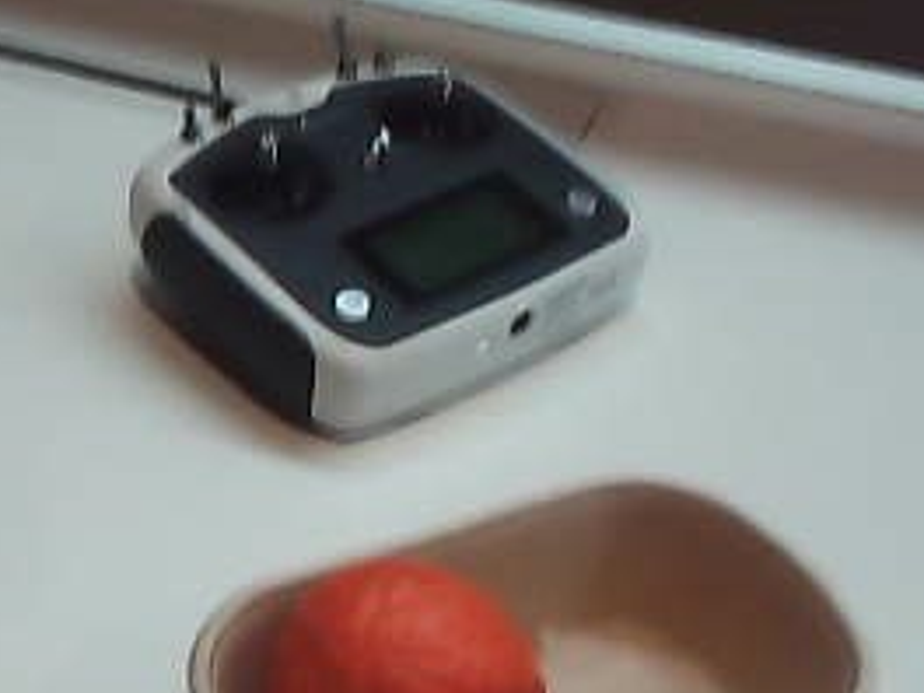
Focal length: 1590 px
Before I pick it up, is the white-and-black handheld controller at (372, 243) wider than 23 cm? No
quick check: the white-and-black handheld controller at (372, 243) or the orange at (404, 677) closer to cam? orange
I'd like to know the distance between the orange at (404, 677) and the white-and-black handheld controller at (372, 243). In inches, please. 9
